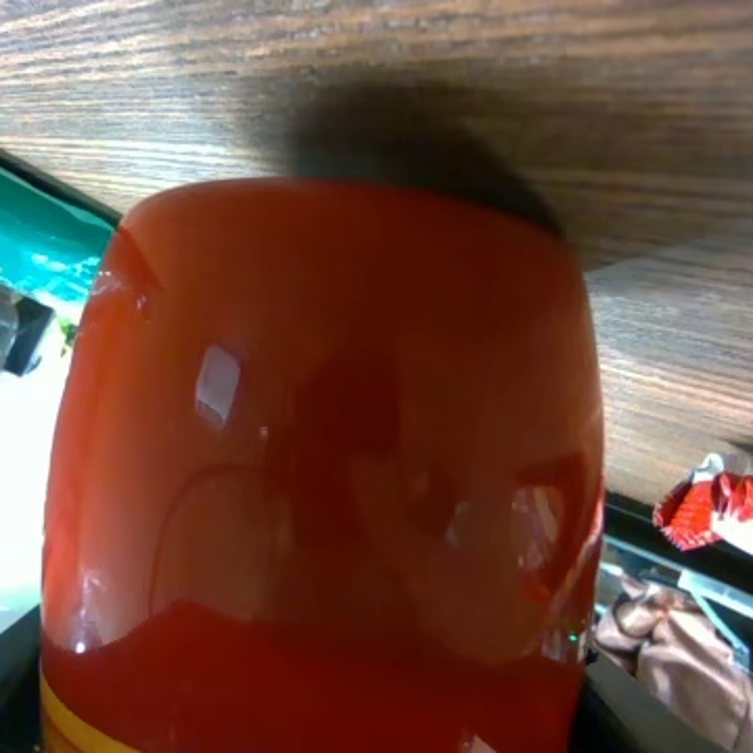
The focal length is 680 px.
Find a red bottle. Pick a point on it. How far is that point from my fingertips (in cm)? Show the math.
Where the fingertips would meet: pixel (291, 623), depth ≈ 9.5 cm
Red bottle: pixel (325, 542), depth ≈ 6.3 cm
Forward = object depth − fingertip depth = 6.3 − 9.5 = -3.2 cm
Right of the fingertips ≈ 0.3 cm
Down from the fingertips ≈ -1.9 cm
Straight-line distance = √(forward² + right² + down²) = √((-3.2)² + 0.3² + (-1.9)²) = 3.7 cm
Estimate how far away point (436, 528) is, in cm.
6.3
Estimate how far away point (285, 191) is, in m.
0.07
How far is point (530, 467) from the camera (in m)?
0.07
